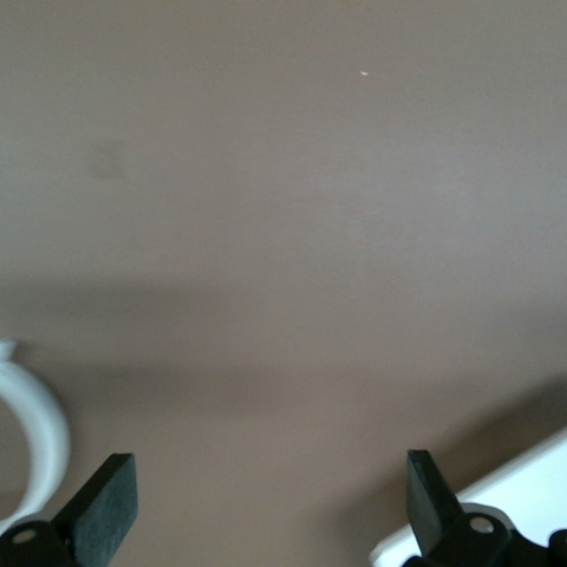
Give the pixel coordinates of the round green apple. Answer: not in the image
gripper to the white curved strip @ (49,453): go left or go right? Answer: left
